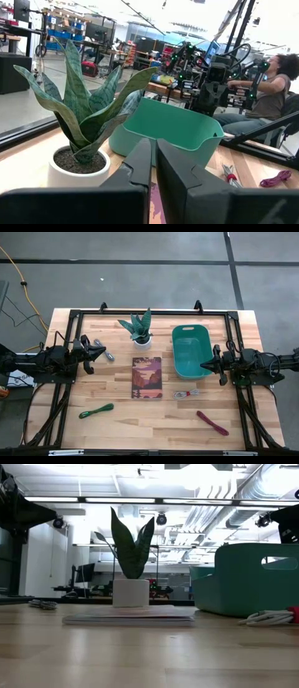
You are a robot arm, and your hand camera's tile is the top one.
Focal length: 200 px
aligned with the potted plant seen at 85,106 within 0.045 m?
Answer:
No.
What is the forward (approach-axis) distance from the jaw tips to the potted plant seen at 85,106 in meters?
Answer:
0.181
